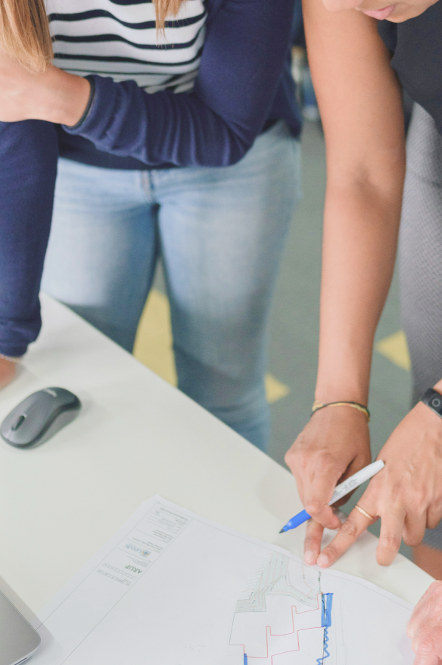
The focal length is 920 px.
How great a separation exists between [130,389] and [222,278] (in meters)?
0.29

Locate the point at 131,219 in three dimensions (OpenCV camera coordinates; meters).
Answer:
(-0.12, -0.16, 1.27)

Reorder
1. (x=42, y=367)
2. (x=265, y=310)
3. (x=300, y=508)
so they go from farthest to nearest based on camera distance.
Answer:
1. (x=265, y=310)
2. (x=42, y=367)
3. (x=300, y=508)

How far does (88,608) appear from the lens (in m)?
0.86

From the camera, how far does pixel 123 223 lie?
4.17 feet

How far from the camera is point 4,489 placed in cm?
97

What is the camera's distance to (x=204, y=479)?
3.16 ft

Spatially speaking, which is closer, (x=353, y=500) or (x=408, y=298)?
(x=408, y=298)

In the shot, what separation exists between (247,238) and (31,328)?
0.34 metres

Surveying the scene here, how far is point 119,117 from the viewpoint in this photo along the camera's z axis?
1.01 metres

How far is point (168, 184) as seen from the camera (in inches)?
48.6

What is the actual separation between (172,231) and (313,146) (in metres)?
1.83

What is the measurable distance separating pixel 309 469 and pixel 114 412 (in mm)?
241

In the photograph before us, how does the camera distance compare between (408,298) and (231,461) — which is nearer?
(231,461)

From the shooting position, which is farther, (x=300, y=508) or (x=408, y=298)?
(x=408, y=298)

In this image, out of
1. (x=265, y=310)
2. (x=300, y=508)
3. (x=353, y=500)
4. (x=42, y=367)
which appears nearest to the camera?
(x=300, y=508)

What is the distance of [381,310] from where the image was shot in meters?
1.10

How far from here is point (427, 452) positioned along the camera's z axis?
3.07 ft

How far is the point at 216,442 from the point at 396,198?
0.37 meters

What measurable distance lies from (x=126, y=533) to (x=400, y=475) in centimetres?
28

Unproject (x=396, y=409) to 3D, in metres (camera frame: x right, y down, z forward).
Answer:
(0.39, 0.17, 2.04)

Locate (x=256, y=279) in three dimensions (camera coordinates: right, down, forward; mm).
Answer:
(52, -77, 1324)

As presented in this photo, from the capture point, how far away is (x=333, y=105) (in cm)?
106
